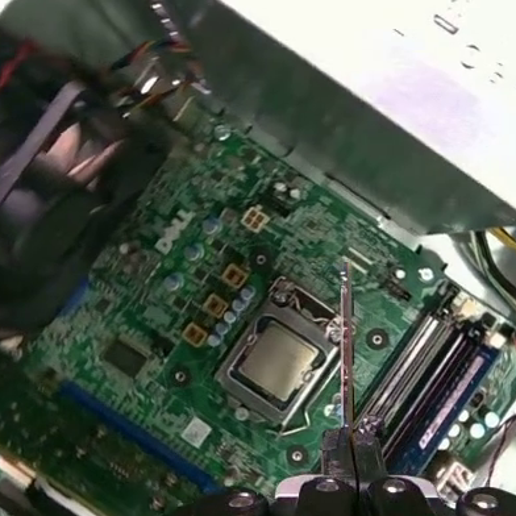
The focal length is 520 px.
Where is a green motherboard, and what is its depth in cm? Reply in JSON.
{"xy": [233, 240], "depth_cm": 27.7}
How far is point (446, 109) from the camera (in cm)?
13.8
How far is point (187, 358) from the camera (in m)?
0.276
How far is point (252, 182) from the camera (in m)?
0.278
